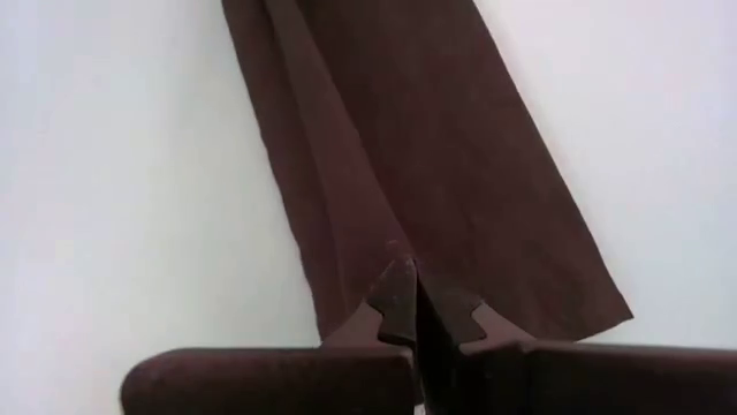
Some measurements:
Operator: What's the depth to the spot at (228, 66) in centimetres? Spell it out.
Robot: nineteen centimetres
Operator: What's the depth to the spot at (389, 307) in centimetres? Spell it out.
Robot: seven centimetres
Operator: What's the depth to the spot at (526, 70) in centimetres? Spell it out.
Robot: nineteen centimetres
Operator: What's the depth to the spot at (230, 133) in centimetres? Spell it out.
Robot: eighteen centimetres
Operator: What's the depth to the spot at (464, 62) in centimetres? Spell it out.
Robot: nineteen centimetres
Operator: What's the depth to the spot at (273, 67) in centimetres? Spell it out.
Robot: nineteen centimetres
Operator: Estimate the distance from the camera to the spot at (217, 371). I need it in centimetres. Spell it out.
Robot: three centimetres
